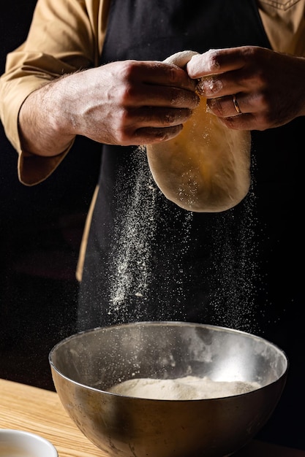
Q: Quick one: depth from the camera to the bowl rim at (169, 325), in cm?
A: About 94.0 centimeters.
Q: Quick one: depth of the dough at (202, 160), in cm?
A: About 100.5 centimeters.
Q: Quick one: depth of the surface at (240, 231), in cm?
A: About 112.8 centimeters.
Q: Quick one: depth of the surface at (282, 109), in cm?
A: About 91.9 centimeters.
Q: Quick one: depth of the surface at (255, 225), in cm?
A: About 110.9 centimeters.
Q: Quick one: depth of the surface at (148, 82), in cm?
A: About 85.7 centimeters.
